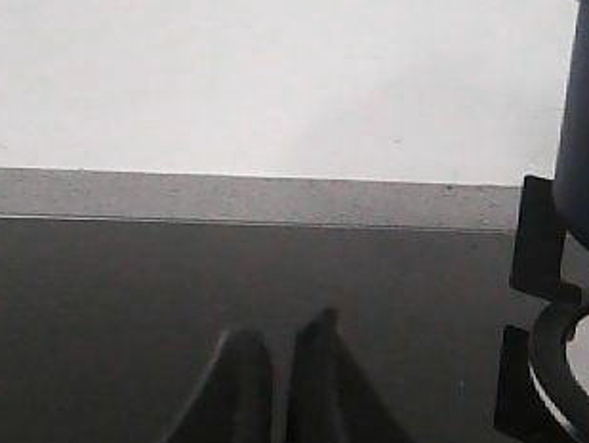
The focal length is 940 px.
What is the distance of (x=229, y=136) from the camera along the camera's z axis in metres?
0.57

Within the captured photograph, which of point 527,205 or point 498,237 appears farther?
point 498,237

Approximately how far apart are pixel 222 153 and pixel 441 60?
0.473 feet

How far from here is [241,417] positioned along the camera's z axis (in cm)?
9.0

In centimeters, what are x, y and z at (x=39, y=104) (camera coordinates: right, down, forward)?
(-15.1, -6.9, 55.1)

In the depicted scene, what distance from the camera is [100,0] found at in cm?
53.2

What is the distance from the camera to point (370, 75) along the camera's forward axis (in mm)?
560

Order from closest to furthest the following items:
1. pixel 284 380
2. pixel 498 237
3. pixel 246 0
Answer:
1. pixel 284 380
2. pixel 498 237
3. pixel 246 0

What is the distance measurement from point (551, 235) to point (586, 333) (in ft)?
0.13

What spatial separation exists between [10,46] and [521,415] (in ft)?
1.17

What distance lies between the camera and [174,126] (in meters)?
0.56

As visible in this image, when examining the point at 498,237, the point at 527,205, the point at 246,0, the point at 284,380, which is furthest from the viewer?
the point at 246,0

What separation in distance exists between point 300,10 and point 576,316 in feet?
0.82

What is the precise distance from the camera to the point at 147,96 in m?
0.55

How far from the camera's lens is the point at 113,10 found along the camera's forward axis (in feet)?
1.75

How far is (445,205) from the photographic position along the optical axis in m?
0.55

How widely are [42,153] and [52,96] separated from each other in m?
0.04

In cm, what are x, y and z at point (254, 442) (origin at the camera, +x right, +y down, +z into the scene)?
(-0.4, 2.0, 8.8)

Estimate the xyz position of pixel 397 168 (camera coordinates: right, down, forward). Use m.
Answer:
(0.064, -0.033, 0.583)

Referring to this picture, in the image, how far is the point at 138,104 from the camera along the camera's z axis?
55.5cm

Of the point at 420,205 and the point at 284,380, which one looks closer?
the point at 284,380

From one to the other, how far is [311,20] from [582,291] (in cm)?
23.2
